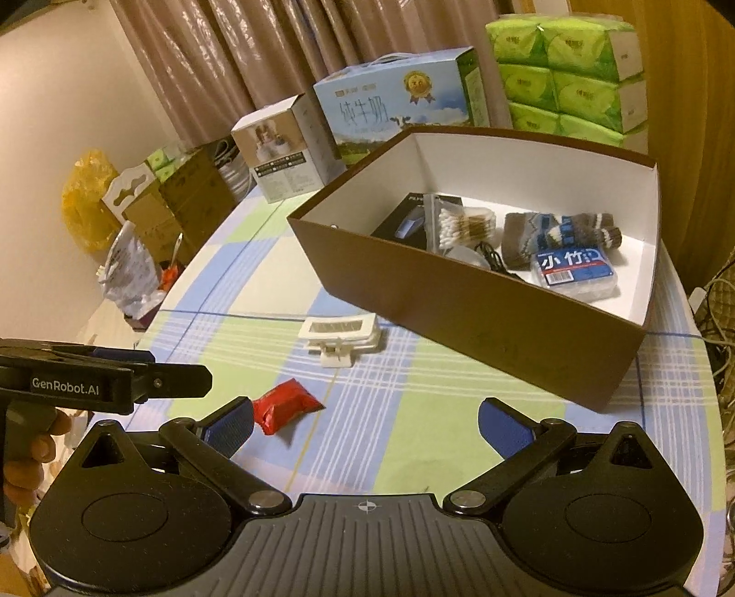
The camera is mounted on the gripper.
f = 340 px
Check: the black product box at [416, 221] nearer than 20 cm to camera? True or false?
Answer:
false
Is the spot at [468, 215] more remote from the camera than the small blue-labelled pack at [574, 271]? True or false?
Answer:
true
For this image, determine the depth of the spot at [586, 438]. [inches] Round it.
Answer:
3 in
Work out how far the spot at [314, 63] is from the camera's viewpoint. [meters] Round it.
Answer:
1.14 m
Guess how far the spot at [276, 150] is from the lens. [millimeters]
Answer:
582 mm
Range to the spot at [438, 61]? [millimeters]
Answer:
391 mm
